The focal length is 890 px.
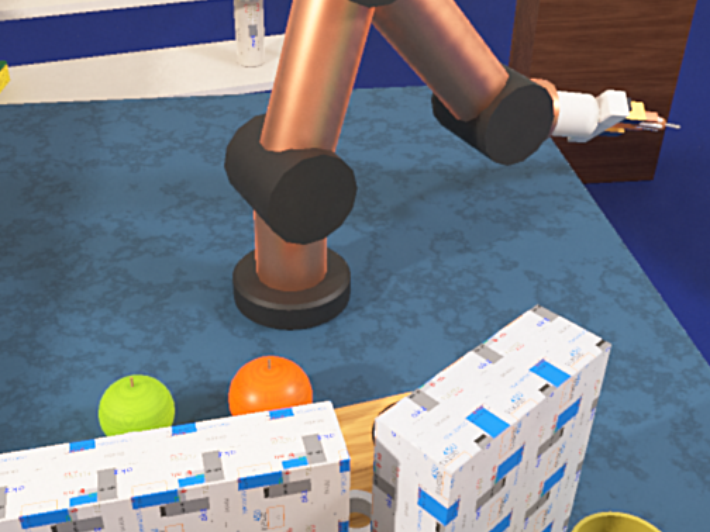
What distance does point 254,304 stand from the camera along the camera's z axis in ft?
3.113

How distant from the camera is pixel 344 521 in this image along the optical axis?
1.888 ft

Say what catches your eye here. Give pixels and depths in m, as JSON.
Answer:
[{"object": "box", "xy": [481, 467], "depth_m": 0.560}]

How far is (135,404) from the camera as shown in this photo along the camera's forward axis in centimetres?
77.9

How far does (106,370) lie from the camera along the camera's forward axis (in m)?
0.900

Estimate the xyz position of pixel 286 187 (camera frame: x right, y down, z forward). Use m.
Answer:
(-0.066, -0.075, 0.859)

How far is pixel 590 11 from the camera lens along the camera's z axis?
220.0 cm

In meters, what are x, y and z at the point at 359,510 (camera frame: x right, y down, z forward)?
(0.004, 0.208, 0.757)

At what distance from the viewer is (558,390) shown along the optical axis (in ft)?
1.961

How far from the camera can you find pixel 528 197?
1.201 m

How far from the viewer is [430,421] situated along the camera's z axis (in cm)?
56.5
